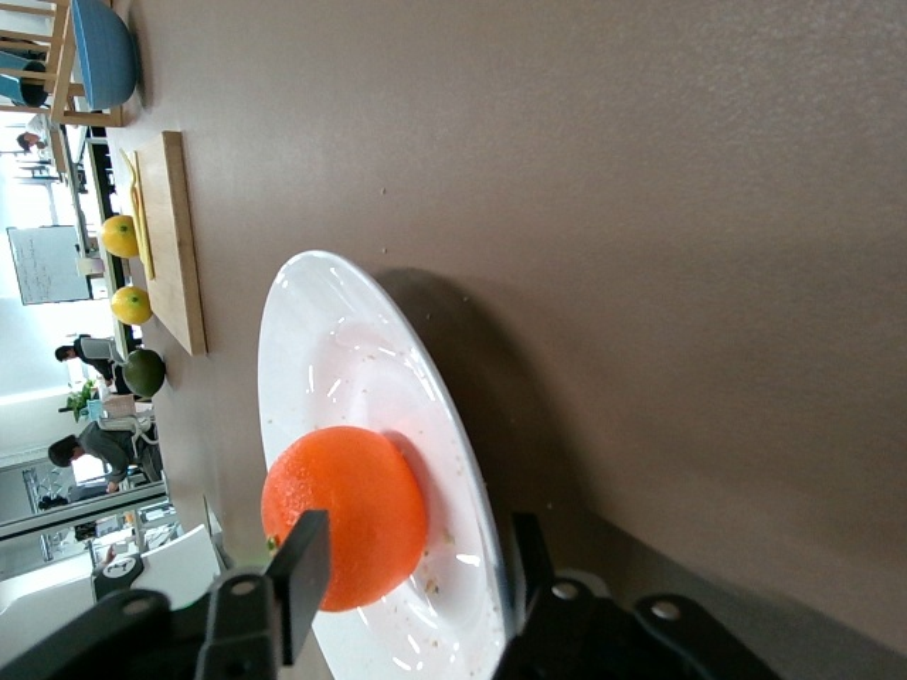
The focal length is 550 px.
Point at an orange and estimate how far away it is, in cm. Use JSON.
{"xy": [350, 473], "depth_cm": 21.3}
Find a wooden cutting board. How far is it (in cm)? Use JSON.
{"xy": [175, 296], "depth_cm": 64.9}
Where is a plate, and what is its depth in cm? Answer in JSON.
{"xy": [342, 357], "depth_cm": 26.8}
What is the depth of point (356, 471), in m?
0.215
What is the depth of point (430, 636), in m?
0.244
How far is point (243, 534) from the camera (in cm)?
61.4
